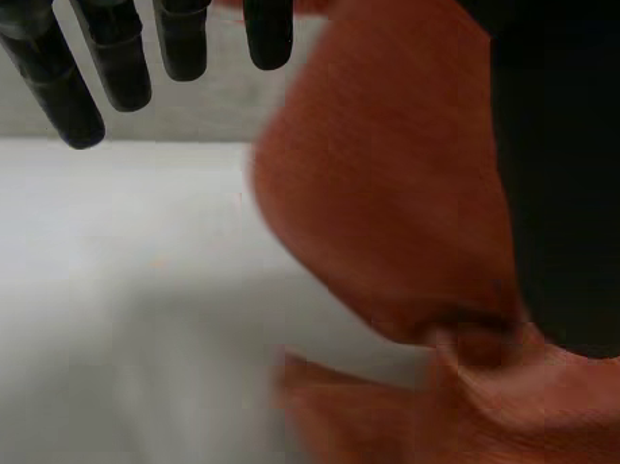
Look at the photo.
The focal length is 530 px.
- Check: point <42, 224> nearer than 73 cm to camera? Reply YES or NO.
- YES
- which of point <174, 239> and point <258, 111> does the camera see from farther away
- Point <258, 111>, I'd say.
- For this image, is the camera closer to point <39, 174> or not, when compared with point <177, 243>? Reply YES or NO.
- NO
